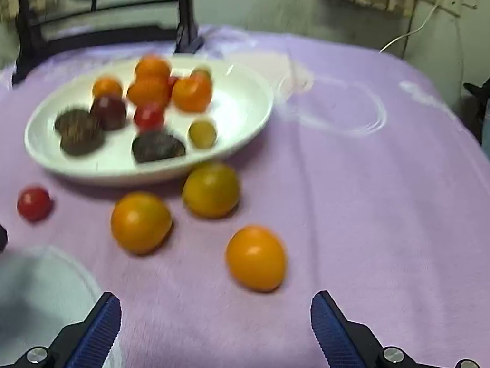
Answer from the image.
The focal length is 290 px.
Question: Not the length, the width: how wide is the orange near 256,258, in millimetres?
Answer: Around 35 mm, I'd say.

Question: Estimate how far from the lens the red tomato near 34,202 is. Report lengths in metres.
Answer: Roughly 0.198 m from the viewpoint.

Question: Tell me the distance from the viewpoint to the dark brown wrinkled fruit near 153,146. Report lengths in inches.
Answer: The dark brown wrinkled fruit near 153,146 sits about 8.6 in away.

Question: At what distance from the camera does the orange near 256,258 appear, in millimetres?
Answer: Roughly 161 mm.

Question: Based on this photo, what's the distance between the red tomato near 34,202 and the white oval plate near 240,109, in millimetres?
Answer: Somewhere around 221 mm.

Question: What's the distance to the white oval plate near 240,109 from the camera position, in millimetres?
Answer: Maybe 298 mm.

